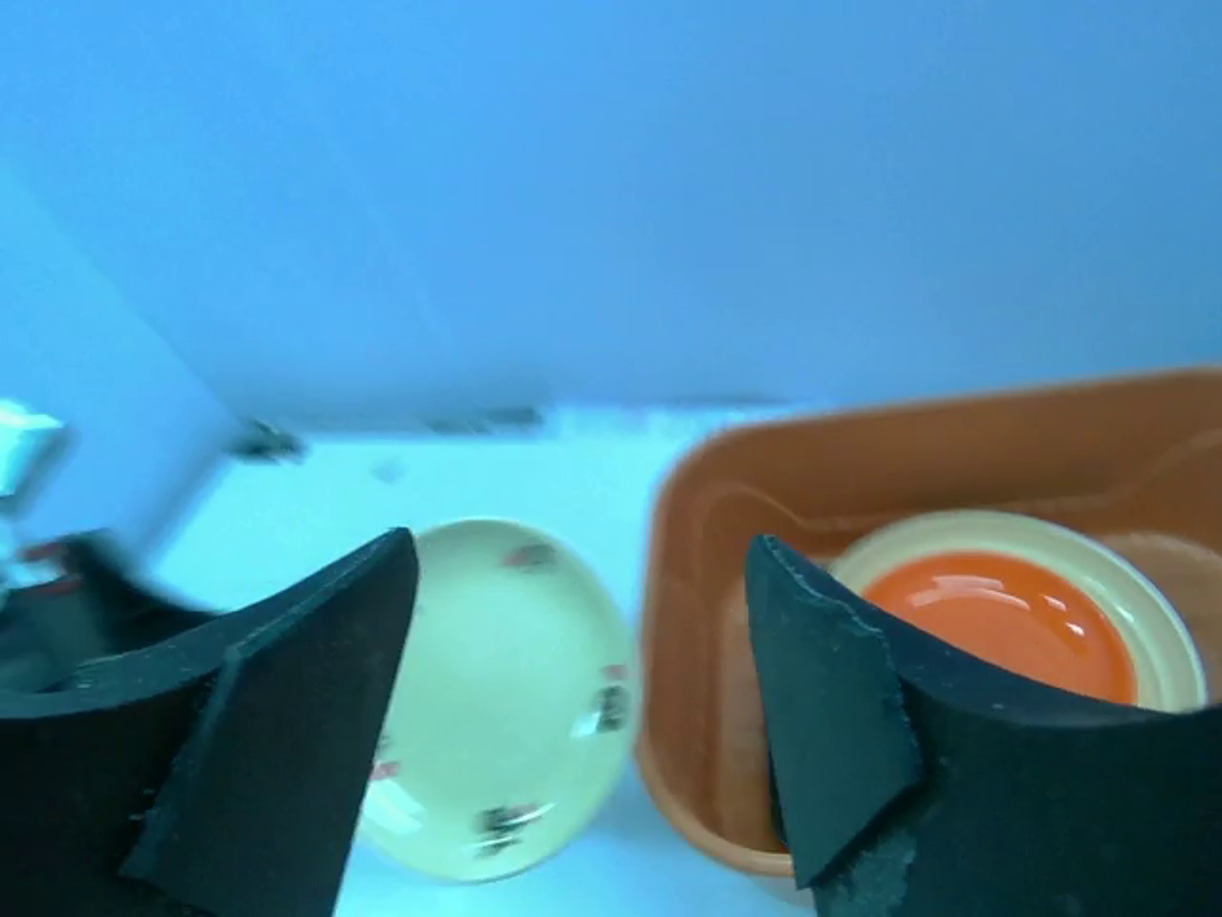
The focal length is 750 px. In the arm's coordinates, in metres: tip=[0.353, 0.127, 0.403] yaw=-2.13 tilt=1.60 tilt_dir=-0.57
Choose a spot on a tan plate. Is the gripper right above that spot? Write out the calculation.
Tan plate: pixel (516, 702)
Going straight down, the gripper lands at: (742, 855)
Gap right in the picture ≈ -0.082 m
Gap up in the picture ≈ 0.049 m
Picture right, in the arm's axes = (cos(yaw), sin(yaw)) = (cos(-2.13), sin(-2.13)) = (-0.531, -0.848)
Picture up, in the arm's axes = (-sin(yaw), cos(yaw)) = (0.848, -0.531)
Move = gap right × picture right + gap up × picture up = -0.082 × (-0.531, -0.848) + 0.049 × (0.848, -0.531) = (0.085, 0.044) m
Goal = tip + move = (0.353, 0.127) + (0.085, 0.044) = (0.438, 0.171) m
Distance to move = √(0.085² + 0.044²) = 0.096 m
Lined up (within 0.02 m)? 0.096 ≥ 0.02, so no
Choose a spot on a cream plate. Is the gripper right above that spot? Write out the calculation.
Cream plate: pixel (1156, 639)
Going straight down, the gripper lands at: (742, 855)
Gap right in the picture ≈ 0.223 m
Gap up in the picture ≈ 0.107 m
Picture right, in the arm's axes = (cos(yaw), sin(yaw)) = (cos(-2.13), sin(-2.13)) = (-0.531, -0.848)
Picture up, in the arm's axes = (-sin(yaw), cos(yaw)) = (0.848, -0.531)
Move = gap right × picture right + gap up × picture up = 0.223 × (-0.531, -0.848) + 0.107 × (0.848, -0.531) = (-0.028, -0.246) m
Goal = tip + move = (0.353, 0.127) + (-0.028, -0.246) = (0.325, -0.119) m
Distance to move = √((-0.028)² + (-0.246)²) = 0.248 m
Lined up (within 0.02 m)? 0.248 ≥ 0.02, so no
